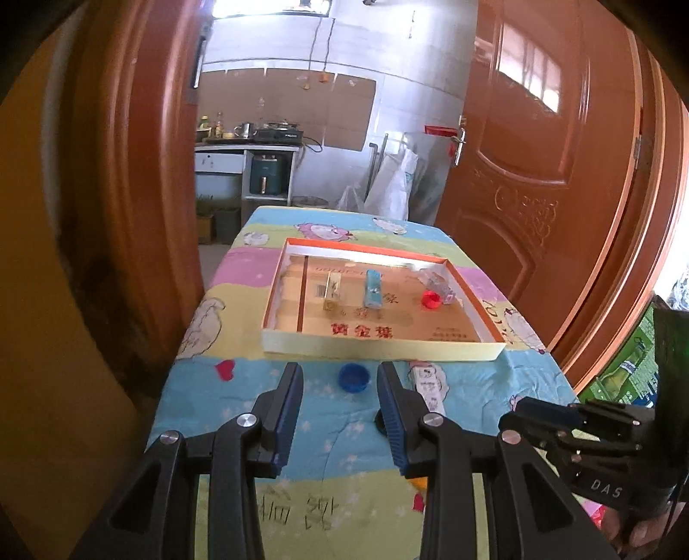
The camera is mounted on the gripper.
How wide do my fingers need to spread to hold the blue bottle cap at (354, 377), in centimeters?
3.2

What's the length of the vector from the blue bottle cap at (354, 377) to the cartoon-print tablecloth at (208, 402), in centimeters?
14.3

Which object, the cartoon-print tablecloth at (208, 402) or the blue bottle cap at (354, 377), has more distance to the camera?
blue bottle cap

